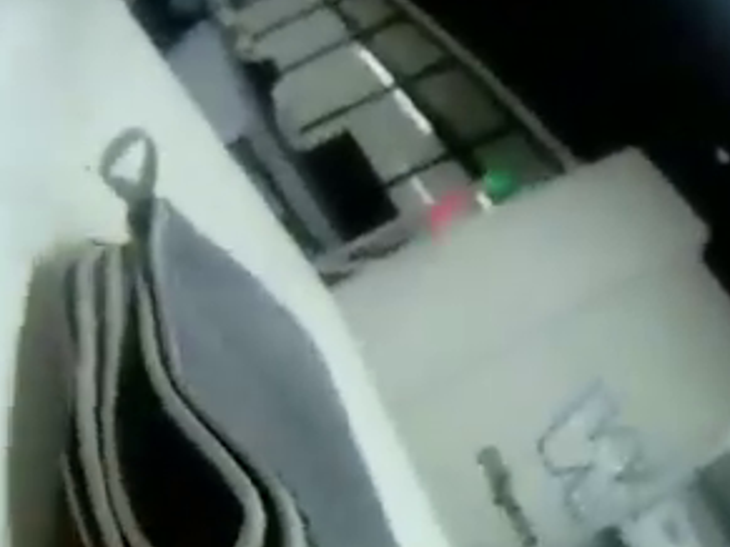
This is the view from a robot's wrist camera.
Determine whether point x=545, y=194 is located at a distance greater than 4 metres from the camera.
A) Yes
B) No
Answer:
B
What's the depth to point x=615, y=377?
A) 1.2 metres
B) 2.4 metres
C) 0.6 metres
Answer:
B
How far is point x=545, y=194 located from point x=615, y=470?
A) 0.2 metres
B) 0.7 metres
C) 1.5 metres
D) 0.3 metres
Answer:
C
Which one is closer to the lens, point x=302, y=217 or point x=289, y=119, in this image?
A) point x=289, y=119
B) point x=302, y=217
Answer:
B
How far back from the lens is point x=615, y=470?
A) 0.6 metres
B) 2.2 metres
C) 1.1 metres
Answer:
B
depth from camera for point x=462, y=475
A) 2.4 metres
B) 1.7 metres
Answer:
A
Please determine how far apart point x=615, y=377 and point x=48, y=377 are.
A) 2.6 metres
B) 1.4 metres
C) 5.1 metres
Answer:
A
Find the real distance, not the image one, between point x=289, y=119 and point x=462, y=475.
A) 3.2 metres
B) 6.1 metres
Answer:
A
